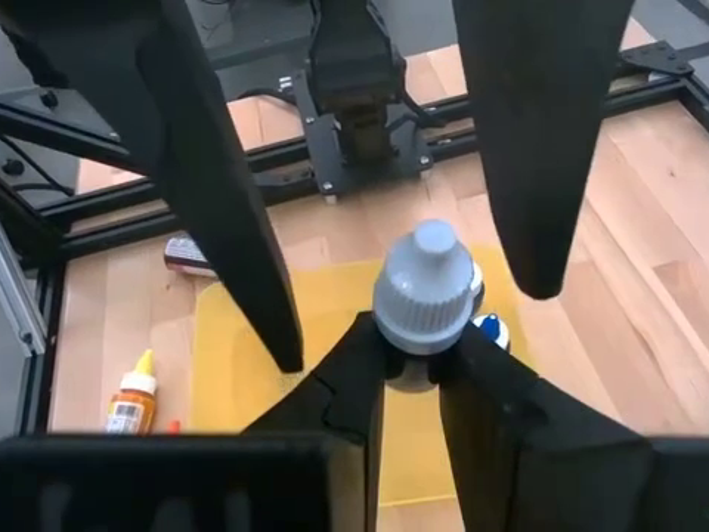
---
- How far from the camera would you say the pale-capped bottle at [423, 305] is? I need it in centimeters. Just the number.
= 8.0
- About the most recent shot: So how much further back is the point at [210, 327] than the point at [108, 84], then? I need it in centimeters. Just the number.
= 39.0
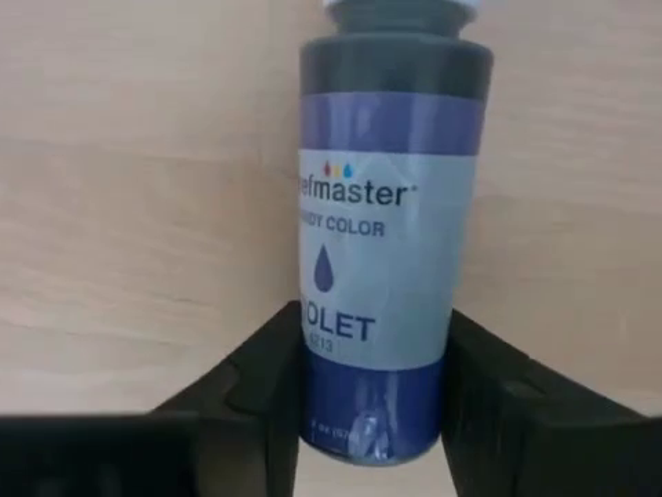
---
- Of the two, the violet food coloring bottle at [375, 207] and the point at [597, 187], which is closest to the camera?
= violet food coloring bottle at [375, 207]
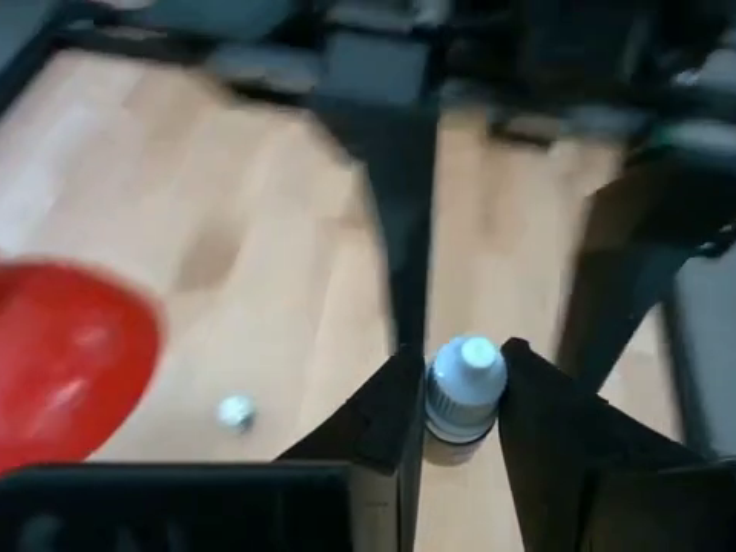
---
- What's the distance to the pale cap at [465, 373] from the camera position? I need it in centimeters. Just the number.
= 9.1
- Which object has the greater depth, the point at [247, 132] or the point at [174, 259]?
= point at [247, 132]
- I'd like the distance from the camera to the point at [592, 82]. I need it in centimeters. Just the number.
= 11.3
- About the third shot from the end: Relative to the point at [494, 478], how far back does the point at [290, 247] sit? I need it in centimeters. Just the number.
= 42.6
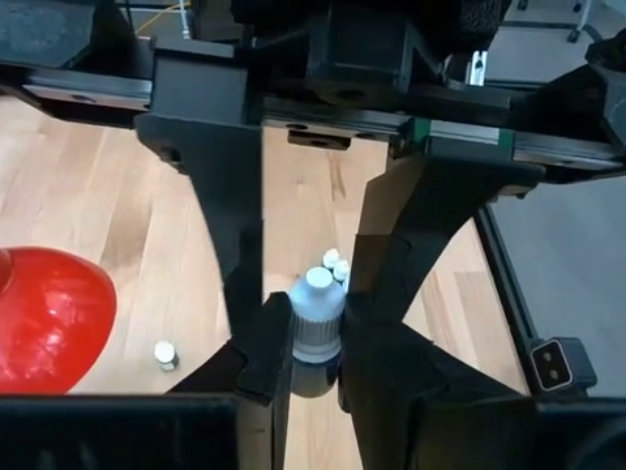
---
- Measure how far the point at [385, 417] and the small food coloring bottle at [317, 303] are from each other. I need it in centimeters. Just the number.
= 3.7
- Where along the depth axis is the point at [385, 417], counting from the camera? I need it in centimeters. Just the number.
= 7.0
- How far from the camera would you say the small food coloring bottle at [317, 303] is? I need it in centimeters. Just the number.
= 10.3
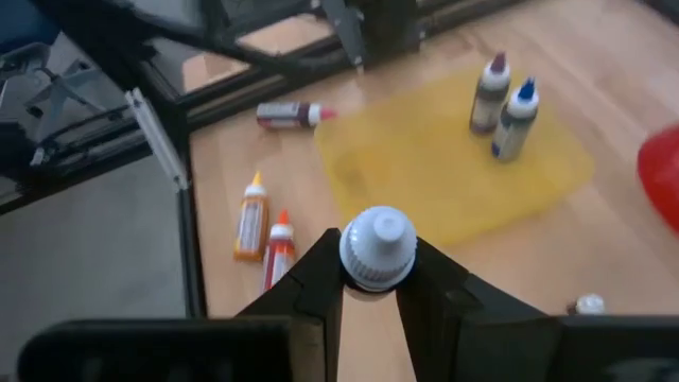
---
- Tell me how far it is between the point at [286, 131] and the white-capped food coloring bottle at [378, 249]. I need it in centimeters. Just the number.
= 46.9
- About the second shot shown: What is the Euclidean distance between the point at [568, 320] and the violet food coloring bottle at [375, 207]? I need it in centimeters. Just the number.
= 7.0
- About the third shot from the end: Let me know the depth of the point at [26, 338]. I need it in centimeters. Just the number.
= 22.5
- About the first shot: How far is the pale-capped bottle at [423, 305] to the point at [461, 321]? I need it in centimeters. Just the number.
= 1.1
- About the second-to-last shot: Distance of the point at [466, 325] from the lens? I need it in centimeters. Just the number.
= 48.9
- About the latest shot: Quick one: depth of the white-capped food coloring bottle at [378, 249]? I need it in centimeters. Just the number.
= 7.3
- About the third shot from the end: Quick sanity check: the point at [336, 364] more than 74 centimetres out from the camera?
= nope
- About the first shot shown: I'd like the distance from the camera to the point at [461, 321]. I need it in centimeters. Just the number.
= 8.7
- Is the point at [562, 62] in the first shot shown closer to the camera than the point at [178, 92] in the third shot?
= yep
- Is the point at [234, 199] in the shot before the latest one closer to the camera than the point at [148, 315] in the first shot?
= yep
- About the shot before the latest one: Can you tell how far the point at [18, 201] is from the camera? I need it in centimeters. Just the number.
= 50.8
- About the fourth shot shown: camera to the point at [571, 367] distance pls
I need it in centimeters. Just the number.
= 41.3
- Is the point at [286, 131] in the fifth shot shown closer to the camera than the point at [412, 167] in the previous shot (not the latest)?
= nope
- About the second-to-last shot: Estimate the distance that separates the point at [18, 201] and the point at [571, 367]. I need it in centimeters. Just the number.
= 64.8
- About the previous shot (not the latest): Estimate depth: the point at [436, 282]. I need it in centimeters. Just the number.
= 51.7
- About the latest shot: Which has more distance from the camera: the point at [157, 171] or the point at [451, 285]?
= point at [157, 171]
